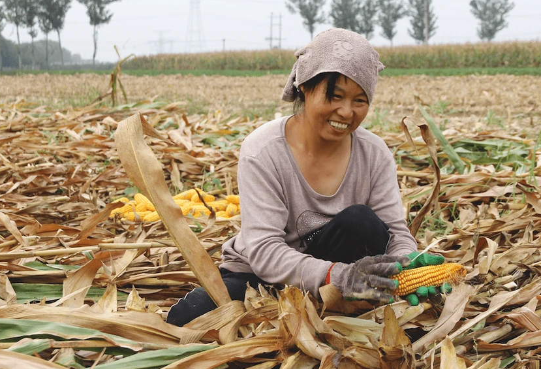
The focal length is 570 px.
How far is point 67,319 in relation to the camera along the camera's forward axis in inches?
60.1

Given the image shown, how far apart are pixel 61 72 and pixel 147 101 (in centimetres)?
2287

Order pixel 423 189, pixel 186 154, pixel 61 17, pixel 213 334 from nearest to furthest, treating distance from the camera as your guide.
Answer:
pixel 213 334
pixel 423 189
pixel 186 154
pixel 61 17

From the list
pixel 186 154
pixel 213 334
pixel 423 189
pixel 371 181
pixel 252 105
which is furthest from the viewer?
pixel 252 105

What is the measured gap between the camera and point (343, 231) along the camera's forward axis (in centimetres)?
180

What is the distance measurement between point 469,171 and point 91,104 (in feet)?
12.4

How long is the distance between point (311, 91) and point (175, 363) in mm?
902

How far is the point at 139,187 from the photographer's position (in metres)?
1.68

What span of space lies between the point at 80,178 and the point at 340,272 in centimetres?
242

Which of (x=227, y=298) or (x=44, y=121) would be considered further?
(x=44, y=121)

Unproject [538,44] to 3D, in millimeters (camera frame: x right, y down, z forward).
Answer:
(11810, -6149, 25149)

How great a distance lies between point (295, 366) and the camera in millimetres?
1450

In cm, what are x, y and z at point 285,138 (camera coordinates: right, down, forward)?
(5, -16, 195)

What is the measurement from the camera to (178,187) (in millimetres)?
3580

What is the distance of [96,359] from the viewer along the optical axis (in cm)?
147

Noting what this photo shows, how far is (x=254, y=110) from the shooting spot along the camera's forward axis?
7.70m

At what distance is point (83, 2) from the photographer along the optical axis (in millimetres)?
53838

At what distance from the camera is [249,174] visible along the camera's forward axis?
187 centimetres

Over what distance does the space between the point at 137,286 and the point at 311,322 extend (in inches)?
34.8

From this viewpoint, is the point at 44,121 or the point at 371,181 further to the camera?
the point at 44,121

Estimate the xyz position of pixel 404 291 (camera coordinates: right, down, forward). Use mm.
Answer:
(364, 291, 1553)

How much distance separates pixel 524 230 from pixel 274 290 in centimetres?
123

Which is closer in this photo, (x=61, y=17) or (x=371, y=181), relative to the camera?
(x=371, y=181)
